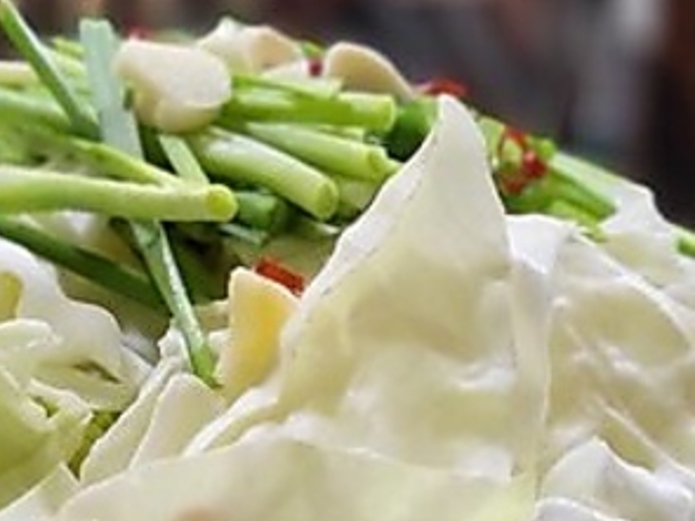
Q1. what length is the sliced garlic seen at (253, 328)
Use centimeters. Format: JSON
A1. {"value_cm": 1.9}

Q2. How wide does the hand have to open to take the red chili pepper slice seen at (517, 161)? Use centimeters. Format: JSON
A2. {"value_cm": 0.9}

